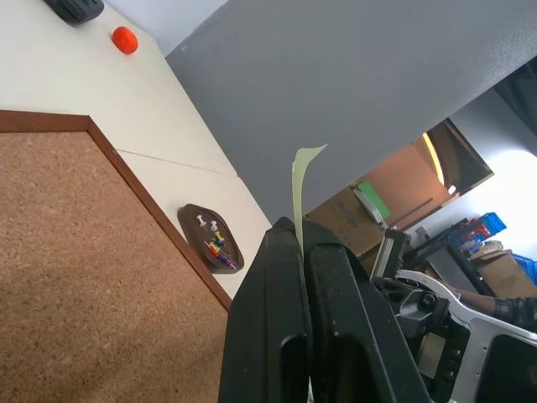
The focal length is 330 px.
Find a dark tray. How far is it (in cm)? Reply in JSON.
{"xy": [196, 235], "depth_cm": 35.7}
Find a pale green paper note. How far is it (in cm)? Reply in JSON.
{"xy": [304, 155], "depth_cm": 11.4}
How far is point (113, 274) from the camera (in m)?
0.223
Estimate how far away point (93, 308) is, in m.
0.194
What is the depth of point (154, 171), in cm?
39.5
